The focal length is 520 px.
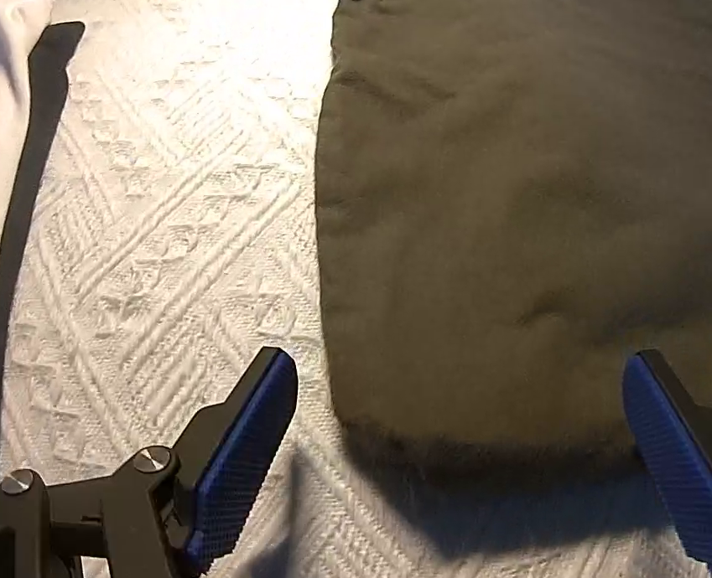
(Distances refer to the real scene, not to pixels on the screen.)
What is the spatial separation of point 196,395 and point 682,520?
12.0 centimetres

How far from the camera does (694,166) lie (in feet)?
0.599

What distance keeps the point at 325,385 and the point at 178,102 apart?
0.434 ft

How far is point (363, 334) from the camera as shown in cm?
14.1

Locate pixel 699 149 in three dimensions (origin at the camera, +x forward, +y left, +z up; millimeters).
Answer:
(190, -154, 61)

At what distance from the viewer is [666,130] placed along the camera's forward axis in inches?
7.62

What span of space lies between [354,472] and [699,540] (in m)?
0.087

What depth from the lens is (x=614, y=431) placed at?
122mm

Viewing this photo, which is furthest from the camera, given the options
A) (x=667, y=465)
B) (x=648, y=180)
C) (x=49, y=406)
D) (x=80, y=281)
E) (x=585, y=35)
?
(x=585, y=35)

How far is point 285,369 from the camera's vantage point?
116mm

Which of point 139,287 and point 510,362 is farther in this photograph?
point 139,287

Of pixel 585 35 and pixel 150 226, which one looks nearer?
pixel 150 226

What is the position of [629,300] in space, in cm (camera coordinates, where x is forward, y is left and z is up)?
(14.6, -8.5, -0.5)

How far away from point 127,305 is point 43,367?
0.114 ft

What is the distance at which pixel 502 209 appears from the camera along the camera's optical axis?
0.163 m

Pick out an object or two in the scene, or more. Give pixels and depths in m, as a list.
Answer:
- white textured table cover (164,188): 0.173 m
- dark grey-brown garment (592,188): 0.170 m

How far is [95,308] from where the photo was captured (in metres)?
0.147

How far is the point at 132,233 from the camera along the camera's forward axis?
6.39 inches
